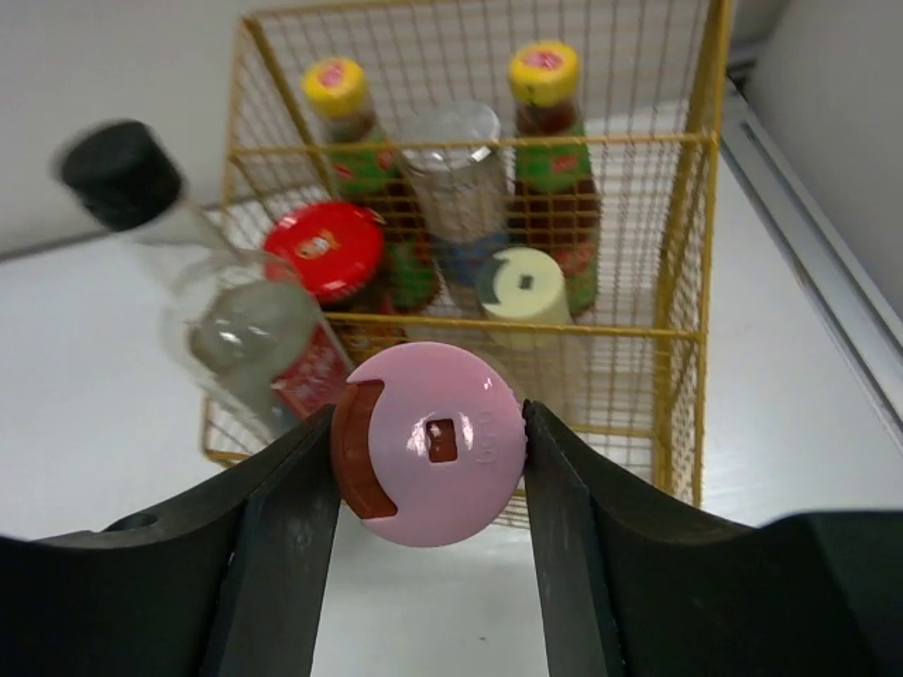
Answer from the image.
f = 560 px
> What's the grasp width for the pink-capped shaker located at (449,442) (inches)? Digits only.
1.8
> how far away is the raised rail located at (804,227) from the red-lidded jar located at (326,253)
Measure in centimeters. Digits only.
41.1
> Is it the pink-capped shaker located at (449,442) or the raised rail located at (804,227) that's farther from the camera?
raised rail
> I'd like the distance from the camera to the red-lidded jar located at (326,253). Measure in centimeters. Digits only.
28.9
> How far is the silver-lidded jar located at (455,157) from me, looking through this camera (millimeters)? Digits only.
289
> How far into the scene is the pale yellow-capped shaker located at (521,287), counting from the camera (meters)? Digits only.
0.291
